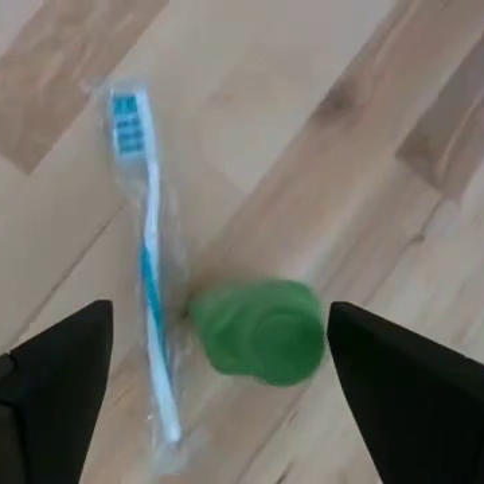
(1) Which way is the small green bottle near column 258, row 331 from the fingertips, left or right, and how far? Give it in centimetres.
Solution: Right 1.0 cm
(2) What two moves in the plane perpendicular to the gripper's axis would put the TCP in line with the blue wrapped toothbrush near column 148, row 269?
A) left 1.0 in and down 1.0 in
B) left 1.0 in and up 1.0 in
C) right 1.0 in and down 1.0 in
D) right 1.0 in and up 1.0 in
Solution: A)
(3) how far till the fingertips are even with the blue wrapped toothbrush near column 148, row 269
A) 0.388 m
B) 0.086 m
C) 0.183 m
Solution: B)
